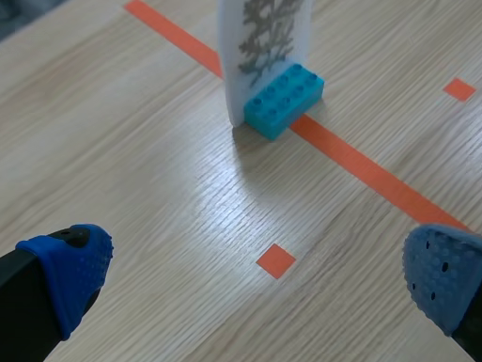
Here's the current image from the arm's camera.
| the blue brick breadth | 35 millimeters |
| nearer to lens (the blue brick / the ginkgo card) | the ginkgo card |
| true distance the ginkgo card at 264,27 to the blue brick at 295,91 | 59 millimeters |
